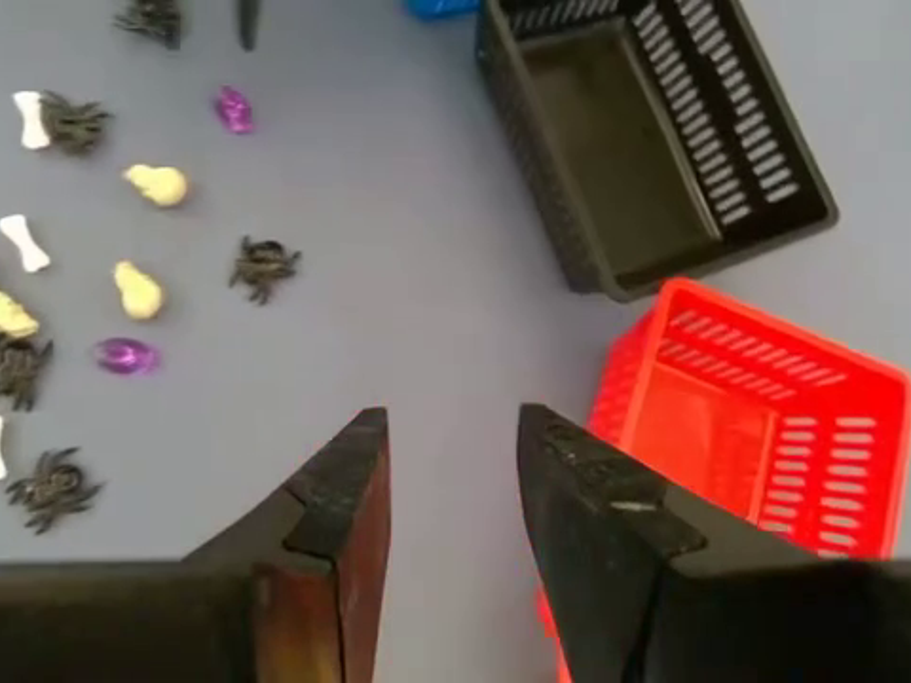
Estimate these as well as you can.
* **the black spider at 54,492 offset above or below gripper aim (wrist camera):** down 8.2 cm
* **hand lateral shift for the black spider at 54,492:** left 14.0 cm
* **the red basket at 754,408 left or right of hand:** right
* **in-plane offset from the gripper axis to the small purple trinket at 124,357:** left 11.8 cm, down 3.8 cm
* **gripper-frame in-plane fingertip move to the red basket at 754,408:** right 16.2 cm, down 7.6 cm
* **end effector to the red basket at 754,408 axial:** 16.4 cm
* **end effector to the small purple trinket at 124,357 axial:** 13.4 cm
